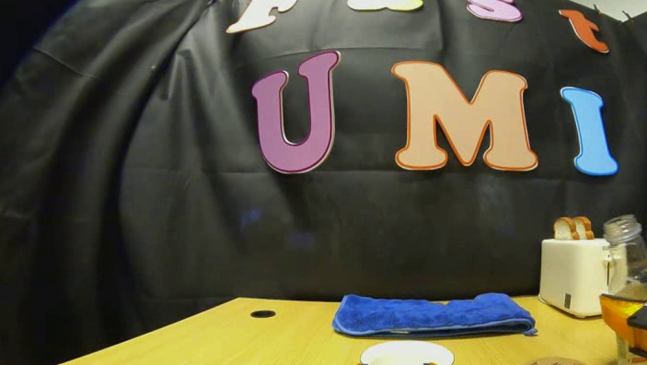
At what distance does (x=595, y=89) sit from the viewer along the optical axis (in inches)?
20.89

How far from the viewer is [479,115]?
58.7cm

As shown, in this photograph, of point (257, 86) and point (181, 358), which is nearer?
point (181, 358)

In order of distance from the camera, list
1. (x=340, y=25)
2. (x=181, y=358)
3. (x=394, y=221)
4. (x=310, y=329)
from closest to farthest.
(x=181, y=358)
(x=310, y=329)
(x=394, y=221)
(x=340, y=25)

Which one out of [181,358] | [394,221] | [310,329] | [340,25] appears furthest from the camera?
[340,25]

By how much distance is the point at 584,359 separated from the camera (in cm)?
17.9

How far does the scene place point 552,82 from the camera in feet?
1.870

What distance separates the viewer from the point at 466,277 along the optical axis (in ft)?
1.843

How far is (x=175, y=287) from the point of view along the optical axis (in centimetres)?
63.5

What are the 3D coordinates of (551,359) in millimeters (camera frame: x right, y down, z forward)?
(254, 224, 200)

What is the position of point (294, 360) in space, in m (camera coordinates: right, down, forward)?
(-0.051, 0.252, 0.314)

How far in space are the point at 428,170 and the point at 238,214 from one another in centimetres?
45.9

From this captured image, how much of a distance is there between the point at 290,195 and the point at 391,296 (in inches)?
13.93

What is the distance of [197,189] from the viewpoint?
0.718m

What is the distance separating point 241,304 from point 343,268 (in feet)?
0.876

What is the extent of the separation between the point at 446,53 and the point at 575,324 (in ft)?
2.459

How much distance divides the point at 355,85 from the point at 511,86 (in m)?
0.380

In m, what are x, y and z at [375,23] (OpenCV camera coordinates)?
(0.109, -0.528, 0.731)

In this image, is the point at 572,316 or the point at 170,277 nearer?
the point at 572,316

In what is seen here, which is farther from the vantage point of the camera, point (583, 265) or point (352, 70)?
point (352, 70)

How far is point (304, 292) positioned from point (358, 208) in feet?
0.873

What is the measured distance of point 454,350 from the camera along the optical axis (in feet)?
0.978

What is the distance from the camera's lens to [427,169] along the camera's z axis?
0.598 meters
